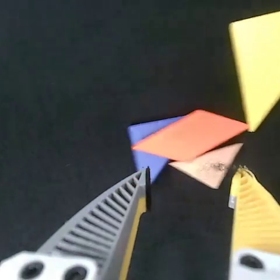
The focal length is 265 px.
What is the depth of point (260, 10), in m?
0.17
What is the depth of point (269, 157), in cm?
17.4
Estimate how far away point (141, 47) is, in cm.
18.1
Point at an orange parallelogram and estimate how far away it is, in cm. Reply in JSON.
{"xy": [191, 134], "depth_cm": 16.6}
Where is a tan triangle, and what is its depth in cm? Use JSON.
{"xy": [209, 166], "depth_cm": 17.3}
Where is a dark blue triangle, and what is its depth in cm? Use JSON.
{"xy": [138, 133], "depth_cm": 17.7}
